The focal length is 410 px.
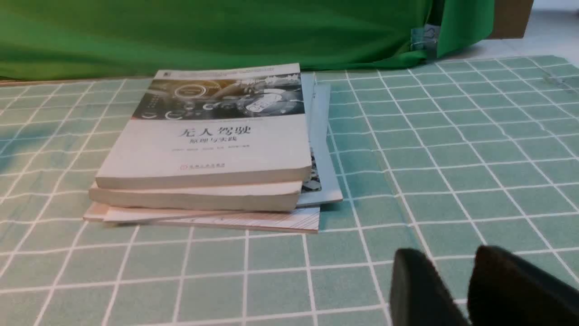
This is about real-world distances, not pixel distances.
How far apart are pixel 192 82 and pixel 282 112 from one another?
0.502 feet

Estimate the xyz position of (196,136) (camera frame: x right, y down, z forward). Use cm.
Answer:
(-10.3, -3.5, 41.8)

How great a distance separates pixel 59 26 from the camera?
64.0 centimetres

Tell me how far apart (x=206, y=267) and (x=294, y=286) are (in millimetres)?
75

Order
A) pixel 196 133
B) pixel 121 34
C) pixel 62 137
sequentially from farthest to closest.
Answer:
1. pixel 121 34
2. pixel 62 137
3. pixel 196 133

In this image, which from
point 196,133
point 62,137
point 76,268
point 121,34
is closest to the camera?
point 76,268

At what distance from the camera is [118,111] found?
57.9 cm

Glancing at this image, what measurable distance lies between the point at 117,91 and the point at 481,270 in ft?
2.098

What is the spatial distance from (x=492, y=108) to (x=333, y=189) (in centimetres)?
26.9

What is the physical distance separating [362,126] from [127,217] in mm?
284

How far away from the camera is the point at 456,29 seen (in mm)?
628

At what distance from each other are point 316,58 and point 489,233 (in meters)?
0.405

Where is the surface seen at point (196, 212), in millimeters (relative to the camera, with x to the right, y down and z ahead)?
(-92, 38, 374)

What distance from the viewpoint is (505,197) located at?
0.381 meters

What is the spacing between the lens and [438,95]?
55.8 cm

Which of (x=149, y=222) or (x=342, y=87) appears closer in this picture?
(x=149, y=222)

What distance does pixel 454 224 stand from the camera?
1.169 feet

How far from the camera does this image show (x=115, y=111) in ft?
1.903

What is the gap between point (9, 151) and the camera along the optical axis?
1.661ft

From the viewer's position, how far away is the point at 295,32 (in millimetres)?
629

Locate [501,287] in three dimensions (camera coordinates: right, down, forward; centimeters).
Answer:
(4.5, 2.6, 9.1)

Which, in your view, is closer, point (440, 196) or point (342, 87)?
point (440, 196)

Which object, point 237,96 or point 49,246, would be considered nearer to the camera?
point 49,246
